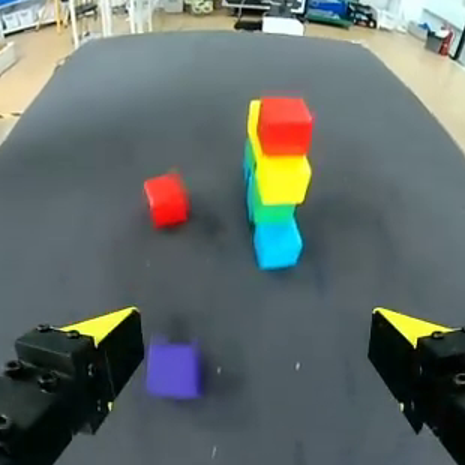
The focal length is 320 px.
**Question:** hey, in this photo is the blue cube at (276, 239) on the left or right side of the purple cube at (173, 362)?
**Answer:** right

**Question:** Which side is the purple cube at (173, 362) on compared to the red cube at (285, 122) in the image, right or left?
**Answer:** left

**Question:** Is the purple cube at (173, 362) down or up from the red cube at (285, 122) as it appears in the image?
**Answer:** down

